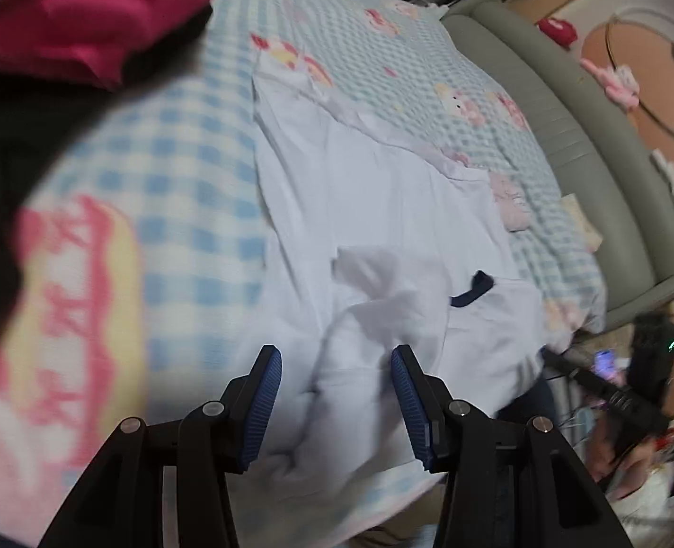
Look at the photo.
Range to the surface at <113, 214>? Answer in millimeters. 107 mm
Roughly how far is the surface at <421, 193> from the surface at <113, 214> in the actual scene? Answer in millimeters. 280 mm
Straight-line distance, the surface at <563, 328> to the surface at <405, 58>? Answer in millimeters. 676 mm
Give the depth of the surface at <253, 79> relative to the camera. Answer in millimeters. 212 mm
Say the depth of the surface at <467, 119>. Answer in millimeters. 573 mm
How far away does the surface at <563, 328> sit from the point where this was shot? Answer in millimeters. 403 mm
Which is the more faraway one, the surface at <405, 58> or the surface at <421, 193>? the surface at <405, 58>
